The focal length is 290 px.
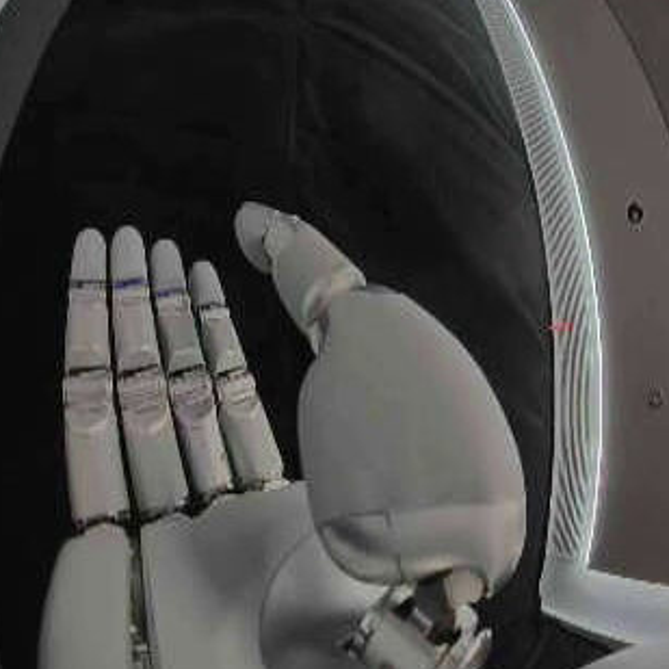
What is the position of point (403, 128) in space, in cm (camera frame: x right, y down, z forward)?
(24.8, -54.5, 87.6)

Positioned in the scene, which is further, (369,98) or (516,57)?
(516,57)

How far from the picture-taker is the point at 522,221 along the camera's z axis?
122.3 cm

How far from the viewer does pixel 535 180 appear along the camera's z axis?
139.1 cm

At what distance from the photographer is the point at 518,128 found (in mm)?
1432

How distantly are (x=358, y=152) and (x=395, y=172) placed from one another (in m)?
0.133

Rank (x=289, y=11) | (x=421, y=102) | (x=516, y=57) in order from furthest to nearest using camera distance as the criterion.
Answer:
1. (x=516, y=57)
2. (x=421, y=102)
3. (x=289, y=11)

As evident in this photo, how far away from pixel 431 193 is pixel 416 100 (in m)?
0.328

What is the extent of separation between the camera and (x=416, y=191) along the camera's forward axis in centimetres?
85.9

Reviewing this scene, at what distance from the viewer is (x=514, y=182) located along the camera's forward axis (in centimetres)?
124.6

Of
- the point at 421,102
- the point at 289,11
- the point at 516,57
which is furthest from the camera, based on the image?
the point at 516,57

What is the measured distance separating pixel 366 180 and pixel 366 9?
707 millimetres

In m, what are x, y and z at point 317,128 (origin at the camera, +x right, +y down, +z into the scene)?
(-0.035, -0.436, 0.696)

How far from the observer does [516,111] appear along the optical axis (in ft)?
4.813

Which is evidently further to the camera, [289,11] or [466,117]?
[466,117]

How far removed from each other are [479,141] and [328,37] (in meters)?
0.770

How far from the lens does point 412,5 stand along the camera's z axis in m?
1.068

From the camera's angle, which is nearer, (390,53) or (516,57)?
(390,53)

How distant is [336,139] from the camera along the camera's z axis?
0.726 m

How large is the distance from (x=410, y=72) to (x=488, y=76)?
2.726 feet

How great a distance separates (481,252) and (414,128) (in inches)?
16.69

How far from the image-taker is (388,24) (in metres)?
0.938

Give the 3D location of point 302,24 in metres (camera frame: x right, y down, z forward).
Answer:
(-0.072, -0.778, 0.709)
